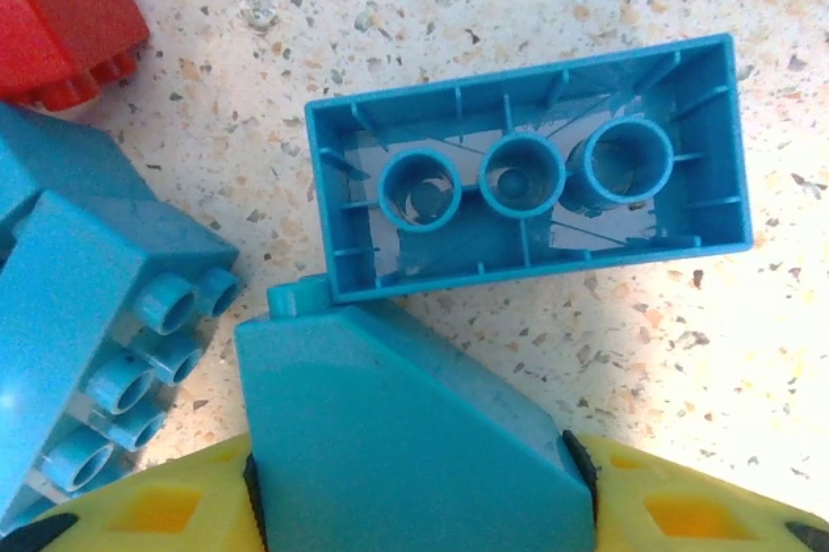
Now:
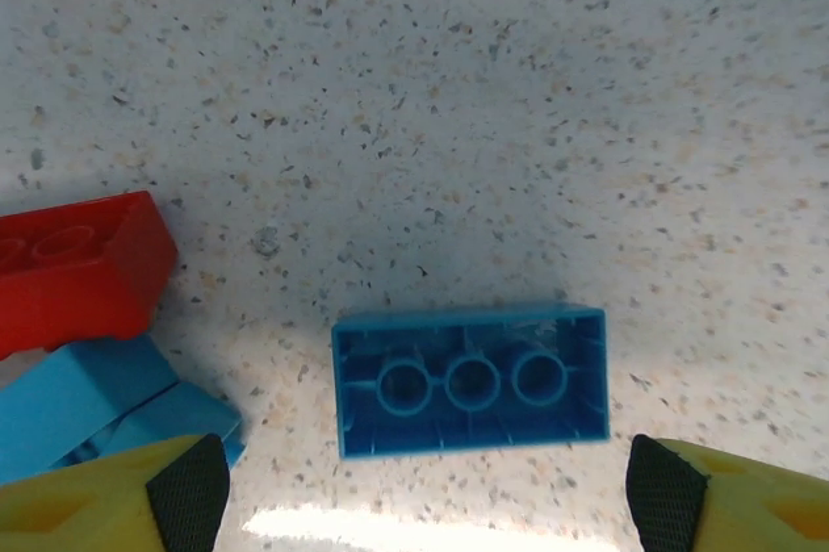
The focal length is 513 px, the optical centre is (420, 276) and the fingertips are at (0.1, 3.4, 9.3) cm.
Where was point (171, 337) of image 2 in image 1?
[147, 147]
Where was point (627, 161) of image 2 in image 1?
out of view
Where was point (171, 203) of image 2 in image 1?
out of view
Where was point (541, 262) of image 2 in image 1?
[648, 9]
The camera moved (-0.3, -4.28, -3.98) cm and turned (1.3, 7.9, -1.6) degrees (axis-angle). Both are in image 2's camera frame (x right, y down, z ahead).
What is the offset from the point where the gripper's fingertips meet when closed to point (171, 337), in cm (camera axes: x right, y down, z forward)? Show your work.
Same point in image 1: (147, 147)
Lens distortion: small
With the camera's turn undone = (147, 147) rotated by (-1.3, -7.9, 1.6) degrees = (54, 139)
Disparity in y = 139 - 337 = -198 px
Pixels from centre = 139 - 276 = -137 px
Depth = (focal length * move down - pixels from centre * move ahead) / disparity = (513 * (-4.28) - (-137) * (-3.98)) / (-198) = (-2195.64 - 545.26) / (-198) = -2740.9 / (-198) = 13.8 cm
Right of the camera = (x - centre x) * depth / focal length = (171 - 420) * 13.8 / 513 = -6.7 cm
Down from the camera = (y - centre y) * depth / focal length = (337 - 276) * 13.8 / 513 = 1.6 cm
From the fingertips = (right, down, depth) - fingertips = (-6.7, 1.6, 13.8) - (0.1, 3.4, 9.3) = (-6.8, -1.8, 4.5) cm
Would the fingertips close on that exact spot? no
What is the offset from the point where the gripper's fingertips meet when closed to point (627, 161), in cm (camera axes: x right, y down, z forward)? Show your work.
Same point in image 1: out of view, so can't triangulate
Estimated depth ~ 14.1 cm
Right of the camera = (x - centre x) * depth / focal length = (627 - 420) * 14.1 / 513 = 5.7 cm
Down from the camera = (y - centre y) * depth / focal length = (161 - 276) * 14.1 / 513 = -3.2 cm
From the fingertips = (right, down, depth) - fingertips = (5.7, -3.2, 14.1) - (0.1, 3.4, 9.3) = (5.6, -6.6, 4.8) cm
Would the fingertips close on that exact spot? no
